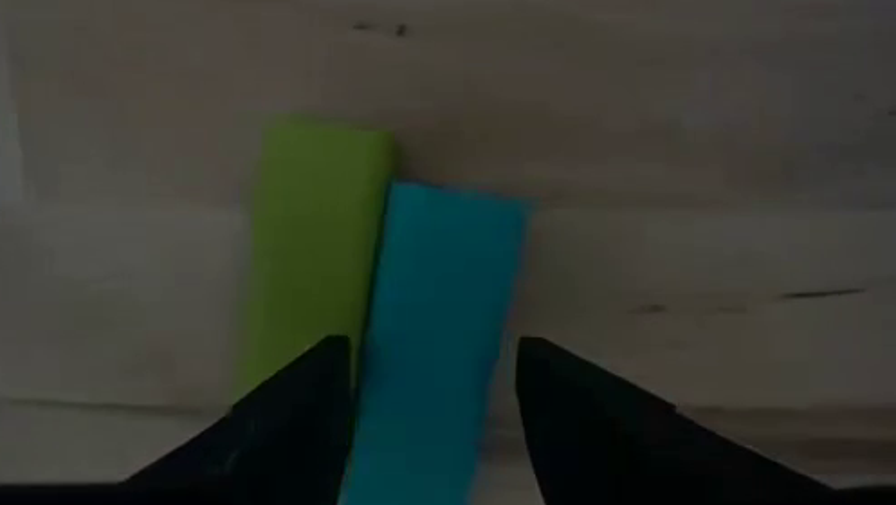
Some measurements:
[request] The gripper must shift which way to line up with the lime block @ (305, 260), left or right?
a) right b) left
[reply] b) left
[request] Q: Based on the wrist camera image, which vertical direction must the end effector shift to point directly at the lime block @ (305, 260)?
a) down b) up
[reply] b) up
[request] Robot, how far are your fingertips from the cyan block @ (428, 359) in cm?
[reply] 0.2 cm
[request] How far ahead of your fingertips is the lime block @ (305, 260), counting only the way the gripper faces in cm?
[reply] 0.9 cm
